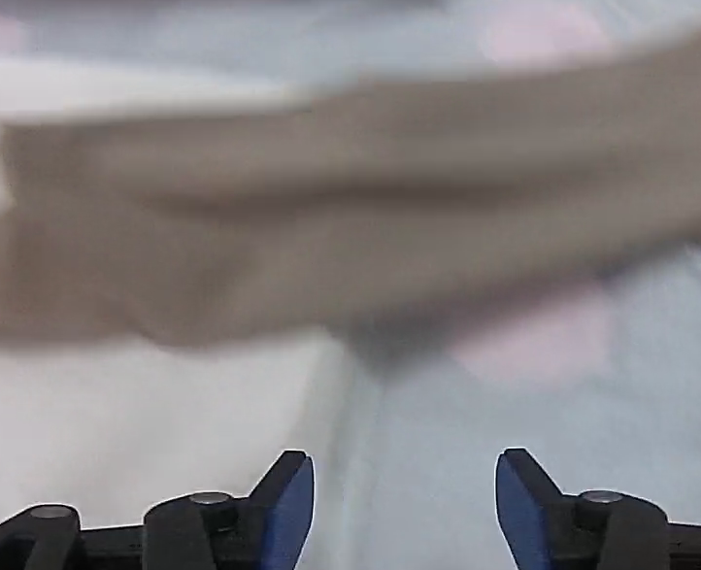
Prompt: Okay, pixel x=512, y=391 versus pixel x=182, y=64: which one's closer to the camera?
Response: pixel x=512, y=391

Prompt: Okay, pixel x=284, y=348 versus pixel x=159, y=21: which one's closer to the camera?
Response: pixel x=284, y=348

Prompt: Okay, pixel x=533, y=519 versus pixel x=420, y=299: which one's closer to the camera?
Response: pixel x=533, y=519

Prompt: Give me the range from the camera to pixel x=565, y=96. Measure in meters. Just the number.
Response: 0.298

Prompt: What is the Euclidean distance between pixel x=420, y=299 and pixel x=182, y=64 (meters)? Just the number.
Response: 0.191

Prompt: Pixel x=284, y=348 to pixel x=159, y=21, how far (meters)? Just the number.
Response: 0.219

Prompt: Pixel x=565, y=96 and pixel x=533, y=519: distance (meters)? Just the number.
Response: 0.237

